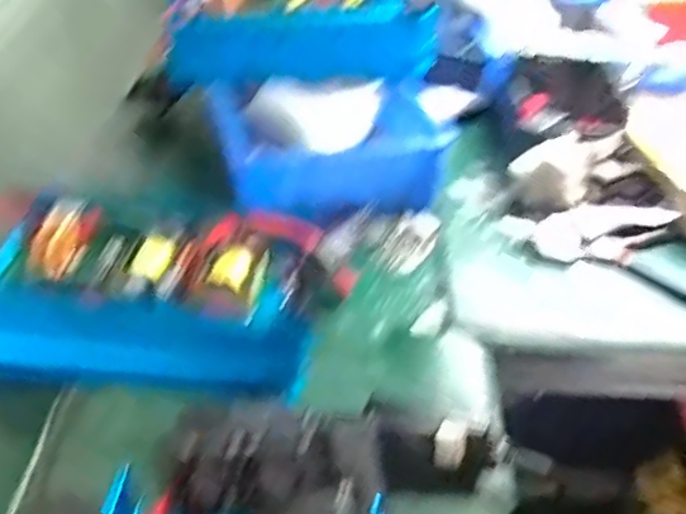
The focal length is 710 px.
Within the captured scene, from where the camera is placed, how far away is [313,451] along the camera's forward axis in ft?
1.210

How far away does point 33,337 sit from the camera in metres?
0.511

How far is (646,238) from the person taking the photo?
0.657 meters

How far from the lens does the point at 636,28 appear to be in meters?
0.826

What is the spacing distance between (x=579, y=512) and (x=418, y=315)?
0.713m

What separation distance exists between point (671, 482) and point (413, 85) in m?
0.752

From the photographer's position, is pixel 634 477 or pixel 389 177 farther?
pixel 634 477

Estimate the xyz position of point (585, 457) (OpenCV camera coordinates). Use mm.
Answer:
(381, 315, 1122)

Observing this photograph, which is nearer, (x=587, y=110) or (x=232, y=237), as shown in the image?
(x=232, y=237)

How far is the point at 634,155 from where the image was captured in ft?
2.349

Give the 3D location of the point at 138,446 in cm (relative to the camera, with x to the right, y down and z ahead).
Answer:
(-13.0, 12.1, 45.5)

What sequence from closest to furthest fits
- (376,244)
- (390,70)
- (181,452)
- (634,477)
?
(181,452)
(376,244)
(390,70)
(634,477)

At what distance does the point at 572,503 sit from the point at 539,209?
2.018 feet

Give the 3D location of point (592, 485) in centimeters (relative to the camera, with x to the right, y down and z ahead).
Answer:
(39.5, 36.1, 112.7)

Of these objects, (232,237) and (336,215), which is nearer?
(232,237)

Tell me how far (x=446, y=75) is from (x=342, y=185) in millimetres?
244

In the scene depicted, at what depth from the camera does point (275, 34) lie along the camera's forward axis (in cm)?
72.4

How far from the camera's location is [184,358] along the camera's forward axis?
50.9 centimetres

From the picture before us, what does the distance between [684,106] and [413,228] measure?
0.399m

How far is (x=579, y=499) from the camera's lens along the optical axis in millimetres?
1128

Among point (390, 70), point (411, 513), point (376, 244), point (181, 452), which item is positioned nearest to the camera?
point (181, 452)

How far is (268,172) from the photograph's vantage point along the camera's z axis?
67.3cm

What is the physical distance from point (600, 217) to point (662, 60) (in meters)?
0.281
